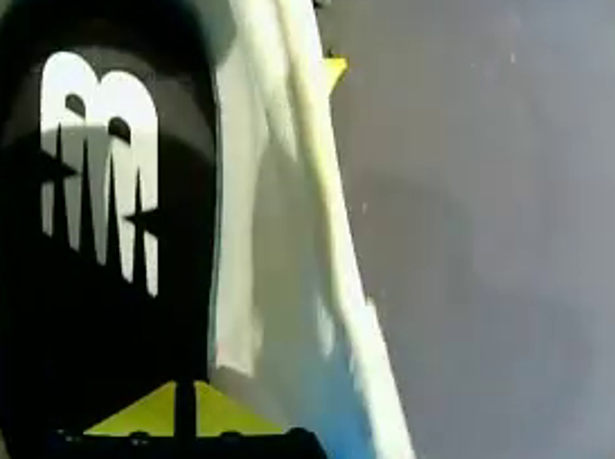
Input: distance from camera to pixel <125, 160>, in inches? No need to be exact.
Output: 4 inches
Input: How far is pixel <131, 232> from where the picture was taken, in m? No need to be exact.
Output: 0.11 metres
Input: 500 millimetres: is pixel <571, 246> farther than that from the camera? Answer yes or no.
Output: no
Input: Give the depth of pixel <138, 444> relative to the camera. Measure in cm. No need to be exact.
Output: 8 centimetres
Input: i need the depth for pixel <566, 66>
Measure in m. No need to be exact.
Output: 0.23 metres
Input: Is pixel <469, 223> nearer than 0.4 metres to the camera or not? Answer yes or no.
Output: yes
